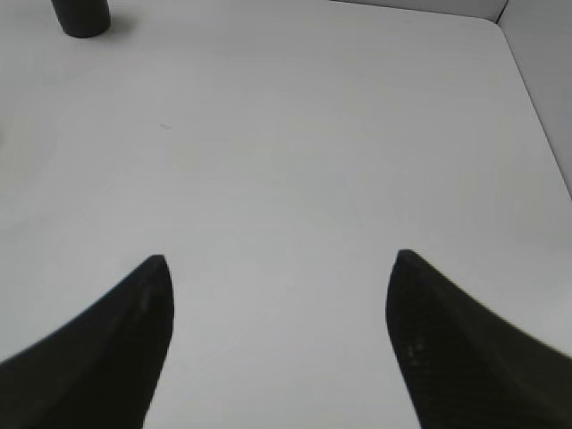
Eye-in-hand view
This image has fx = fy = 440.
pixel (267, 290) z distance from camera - 13.4 inches.
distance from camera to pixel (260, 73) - 19.4 inches.
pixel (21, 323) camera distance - 12.3 inches.
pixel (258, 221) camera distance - 14.8 inches.
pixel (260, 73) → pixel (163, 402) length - 13.6 inches.
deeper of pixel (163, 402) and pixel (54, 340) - Pixel (163, 402).
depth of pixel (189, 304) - 12.9 inches.
